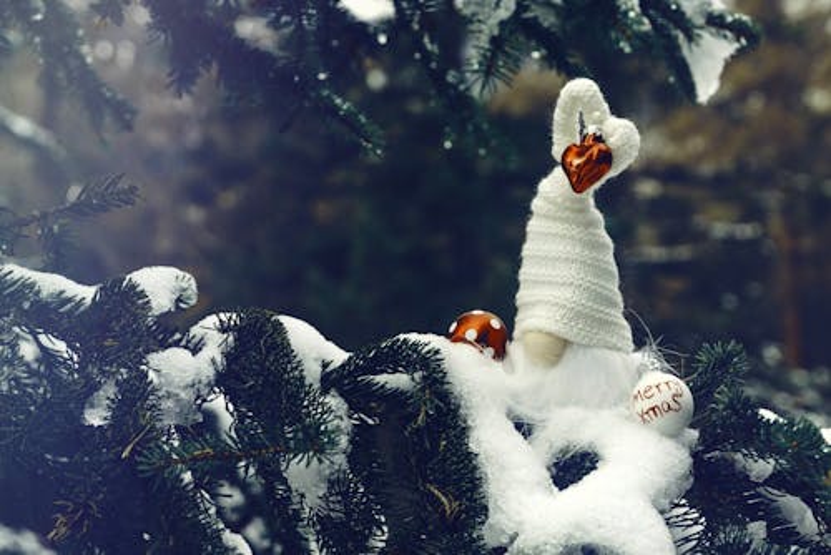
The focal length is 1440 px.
further back: the red heart ornament located at (587,162) or the point at (304,73): the point at (304,73)
distance from camera to the point at (98,193): 1.2 m
the red heart ornament located at (587,162) → the point at (304,73) length: 0.4 m
range to the gnome figurine: 1.3 m
range to the point at (213,62): 1.5 m
camera range to the point at (683,0): 1.5 m
the gnome figurine located at (575,235) to the point at (213,62) dist: 0.5 m
